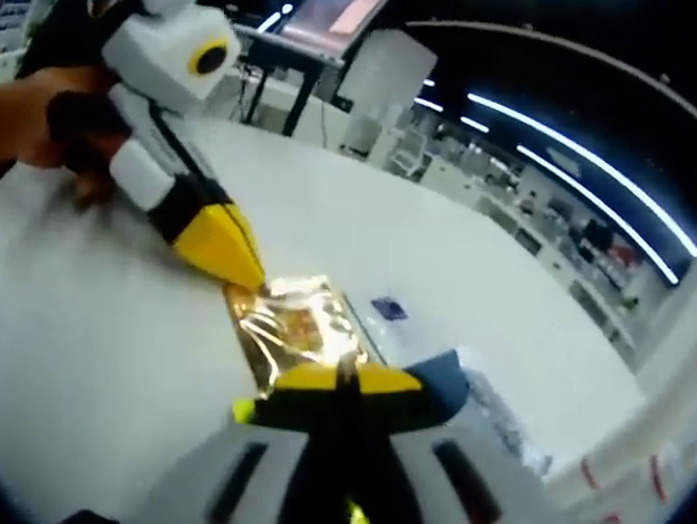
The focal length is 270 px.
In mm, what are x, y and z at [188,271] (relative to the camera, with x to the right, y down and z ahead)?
(-90, 7, 135)

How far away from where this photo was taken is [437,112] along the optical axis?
4.921 m

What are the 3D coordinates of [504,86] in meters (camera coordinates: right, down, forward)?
(2.732, -2.983, 3.402)

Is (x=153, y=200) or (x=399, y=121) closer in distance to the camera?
(x=153, y=200)

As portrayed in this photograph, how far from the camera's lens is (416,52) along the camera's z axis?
373.2 centimetres

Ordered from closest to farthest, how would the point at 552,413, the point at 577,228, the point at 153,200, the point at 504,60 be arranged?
the point at 153,200 → the point at 552,413 → the point at 504,60 → the point at 577,228

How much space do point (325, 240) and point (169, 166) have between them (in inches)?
5.94

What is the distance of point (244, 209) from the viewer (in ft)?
0.696

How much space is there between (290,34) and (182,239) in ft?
2.563

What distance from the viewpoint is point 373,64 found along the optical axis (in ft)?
12.326

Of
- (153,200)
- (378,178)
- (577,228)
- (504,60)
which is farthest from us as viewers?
(577,228)

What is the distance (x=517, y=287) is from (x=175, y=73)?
50.8cm

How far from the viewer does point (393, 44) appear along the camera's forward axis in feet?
11.775

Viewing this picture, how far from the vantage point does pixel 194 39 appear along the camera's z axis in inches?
3.57

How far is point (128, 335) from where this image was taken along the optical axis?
0.289ft

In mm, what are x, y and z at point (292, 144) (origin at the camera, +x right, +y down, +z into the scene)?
(-102, -211, 451)

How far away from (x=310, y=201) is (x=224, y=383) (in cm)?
21.9

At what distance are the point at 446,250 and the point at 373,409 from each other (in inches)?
12.41

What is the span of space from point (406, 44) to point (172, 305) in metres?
5.322

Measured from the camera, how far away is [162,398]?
0.257 ft

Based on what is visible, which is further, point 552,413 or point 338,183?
point 338,183

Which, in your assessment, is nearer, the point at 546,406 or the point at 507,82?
the point at 546,406

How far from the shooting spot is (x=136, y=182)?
90 millimetres
